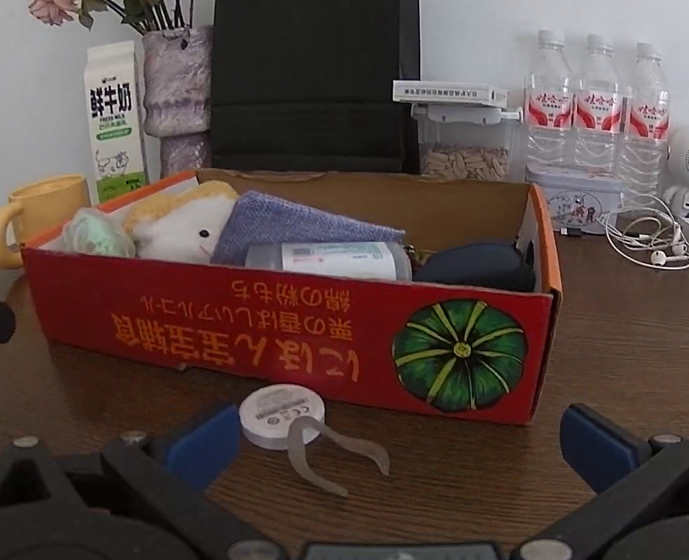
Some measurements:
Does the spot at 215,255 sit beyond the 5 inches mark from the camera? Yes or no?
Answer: Yes
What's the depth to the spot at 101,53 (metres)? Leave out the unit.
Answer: 0.583
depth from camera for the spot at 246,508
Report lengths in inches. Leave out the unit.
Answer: 7.2
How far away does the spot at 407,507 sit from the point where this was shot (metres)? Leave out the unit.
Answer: 0.182
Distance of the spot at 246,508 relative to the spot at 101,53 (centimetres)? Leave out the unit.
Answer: 64.5
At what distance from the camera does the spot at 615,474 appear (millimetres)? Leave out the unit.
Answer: 89
